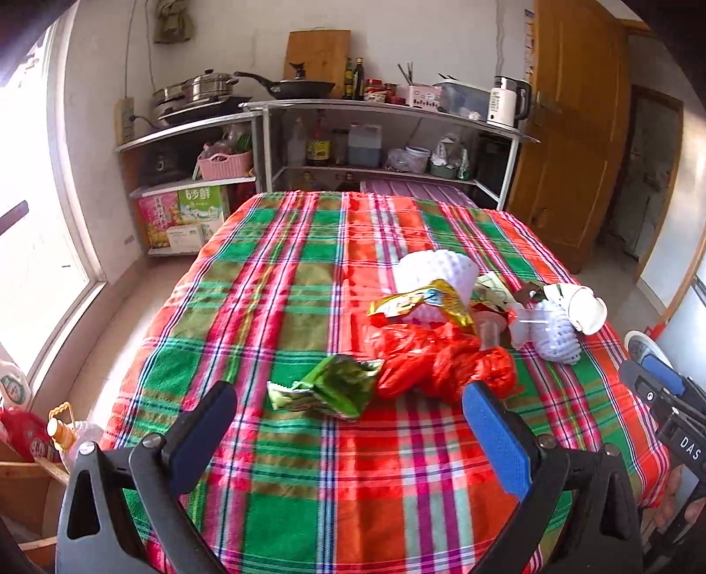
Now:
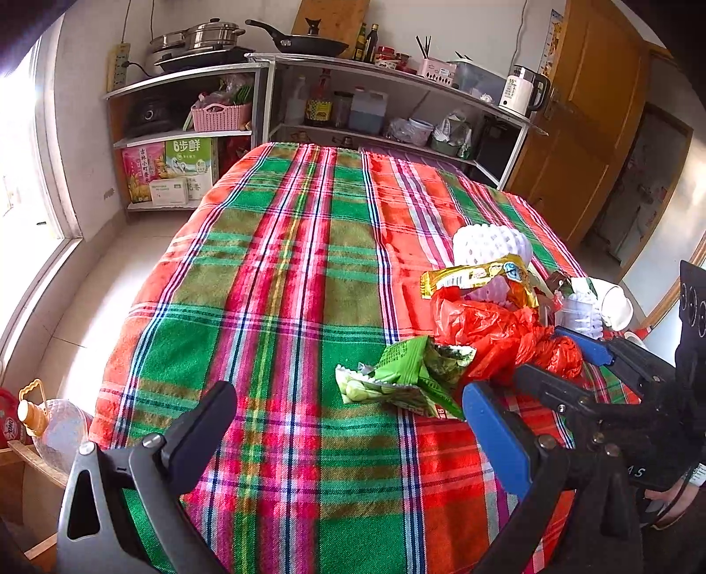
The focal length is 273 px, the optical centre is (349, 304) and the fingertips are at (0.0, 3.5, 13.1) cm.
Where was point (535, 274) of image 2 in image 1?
[498, 288]
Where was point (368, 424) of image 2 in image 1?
[296, 425]
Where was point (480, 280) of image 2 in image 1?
[403, 307]
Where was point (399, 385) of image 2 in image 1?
[303, 391]
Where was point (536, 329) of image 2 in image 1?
[456, 342]
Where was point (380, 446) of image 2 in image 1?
[303, 442]
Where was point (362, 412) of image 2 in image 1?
[294, 415]
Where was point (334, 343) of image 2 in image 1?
[283, 364]
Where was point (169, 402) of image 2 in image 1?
[161, 404]
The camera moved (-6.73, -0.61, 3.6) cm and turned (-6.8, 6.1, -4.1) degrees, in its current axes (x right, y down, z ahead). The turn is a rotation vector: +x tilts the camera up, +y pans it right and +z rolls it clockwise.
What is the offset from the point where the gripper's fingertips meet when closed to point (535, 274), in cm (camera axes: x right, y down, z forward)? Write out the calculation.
Same point in image 1: (498, 288)
Lens distortion: too large to triangulate
Estimated depth ≈ 26.2 cm
Right of the camera ≈ 21.7 cm
Down from the camera ≈ -3.5 cm
Offset = (right, down, depth) - fingertips = (21.7, -3.5, 26.2) - (0.0, 3.5, 13.1) = (21.7, -7.0, 13.1) cm
Would closing now pinch that exact spot? no
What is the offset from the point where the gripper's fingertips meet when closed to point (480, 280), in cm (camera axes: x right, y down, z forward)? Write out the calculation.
Same point in image 1: (403, 307)
Lens distortion: too large to triangulate
Estimated depth ≈ 16.7 cm
Right of the camera ≈ 8.8 cm
Down from the camera ≈ -1.6 cm
Offset = (right, down, depth) - fingertips = (8.8, -1.6, 16.7) - (0.0, 3.5, 13.1) = (8.8, -5.1, 3.6) cm
Would closing now pinch that exact spot? no
